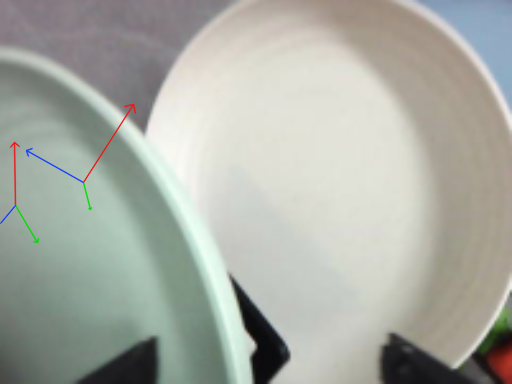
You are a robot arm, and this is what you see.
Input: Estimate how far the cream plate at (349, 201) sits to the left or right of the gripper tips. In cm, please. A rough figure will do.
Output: right by 4 cm
